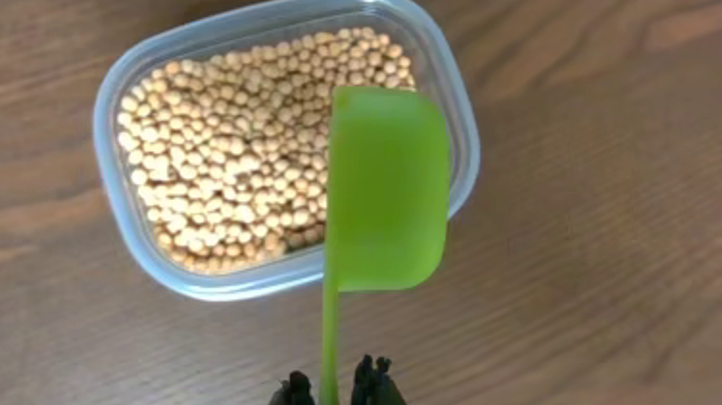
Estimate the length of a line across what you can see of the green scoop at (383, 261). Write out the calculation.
Physical size ≈ 2.0 cm
Edges: (326, 258), (437, 264)
Apparent size = √((437 - 326)² + (264 - 258)²) = 111 px
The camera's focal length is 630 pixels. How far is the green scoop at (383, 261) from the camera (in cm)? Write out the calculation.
Depth = focal length × physical size / apparent size = 630 × 2.0 / 111 = 11.4 cm
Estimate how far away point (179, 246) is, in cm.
26.5
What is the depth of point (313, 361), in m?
0.33
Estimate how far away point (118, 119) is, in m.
0.26
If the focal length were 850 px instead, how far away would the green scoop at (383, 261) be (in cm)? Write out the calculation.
Depth = focal length × physical size / apparent size = 850 × 2.0 / 111 = 15.3 cm
